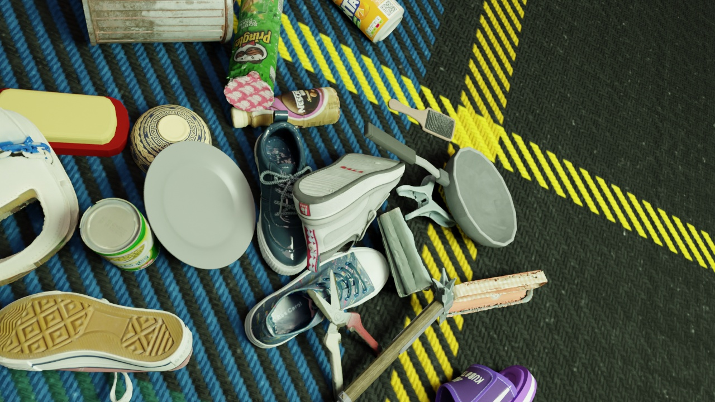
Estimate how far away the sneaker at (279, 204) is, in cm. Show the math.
Edges: (280, 110), (286, 276)
Real span parallel to the image plane: about 24.1 cm
Span in the image = sqrt((286 - 280)^2 + (276 - 110)^2) = 166 px
Focal length: about 510 px
Distance from the camera = focal length * real span / span in the image = 510 * 24.1 / 166 = 74.0 cm
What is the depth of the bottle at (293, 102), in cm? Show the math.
Edges: (231, 116), (340, 104)
Real span parallel to the image plane: about 17.2 cm
Span in the image = sqrt((340 - 231)^2 + (116 - 104)^2) = 110 px
Distance from the camera = focal length * real span / span in the image = 510 * 17.2 / 110 = 79.7 cm
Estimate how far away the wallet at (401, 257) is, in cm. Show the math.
Edges: (390, 210), (416, 292)
Real span parallel to the image plane: about 13.0 cm
Span in the image = sqrt((416 - 390)^2 + (292 - 210)^2) = 86 px
Distance from the camera = focal length * real span / span in the image = 510 * 13.0 / 86 = 77.1 cm
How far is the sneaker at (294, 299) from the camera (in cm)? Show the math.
Edges: (244, 331), (386, 259)
Real span parallel to the image plane: about 22.4 cm
Span in the image = sqrt((386 - 244)^2 + (331 - 259)^2) = 159 px
Distance from the camera = focal length * real span / span in the image = 510 * 22.4 / 159 = 71.8 cm
